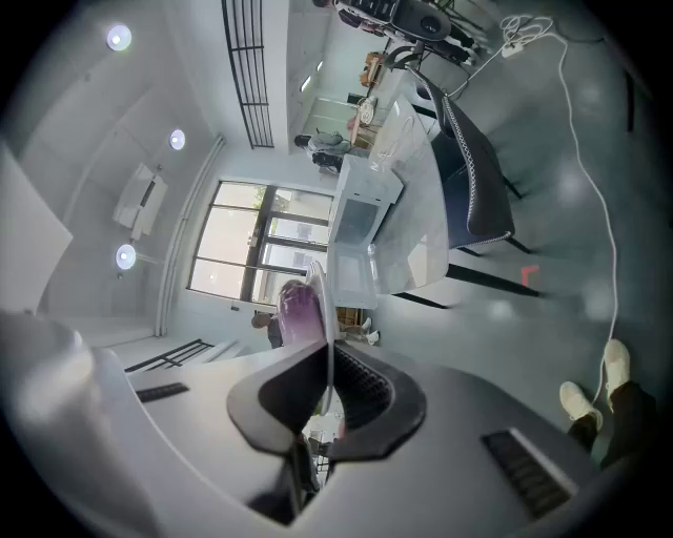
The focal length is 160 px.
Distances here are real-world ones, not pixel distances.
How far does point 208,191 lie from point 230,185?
72.0cm

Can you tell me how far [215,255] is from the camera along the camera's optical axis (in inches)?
148.73

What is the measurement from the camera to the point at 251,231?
4.077 m

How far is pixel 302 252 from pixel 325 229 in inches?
37.25

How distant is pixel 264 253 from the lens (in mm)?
4051

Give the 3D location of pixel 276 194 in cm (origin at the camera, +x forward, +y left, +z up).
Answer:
(434.7, 179.8, 215.6)

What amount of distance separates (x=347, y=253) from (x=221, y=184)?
549.8cm

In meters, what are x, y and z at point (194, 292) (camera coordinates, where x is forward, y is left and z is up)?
(3.368, 3.779, -0.685)

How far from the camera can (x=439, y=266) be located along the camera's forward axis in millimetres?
403

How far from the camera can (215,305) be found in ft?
11.362

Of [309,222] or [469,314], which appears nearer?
[469,314]

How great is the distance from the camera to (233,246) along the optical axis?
12.868 ft

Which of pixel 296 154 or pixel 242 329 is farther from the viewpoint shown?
pixel 296 154

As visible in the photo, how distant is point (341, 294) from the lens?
702 millimetres

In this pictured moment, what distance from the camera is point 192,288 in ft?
11.487

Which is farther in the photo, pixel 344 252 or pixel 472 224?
pixel 344 252

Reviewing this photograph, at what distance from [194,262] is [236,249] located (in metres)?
1.347
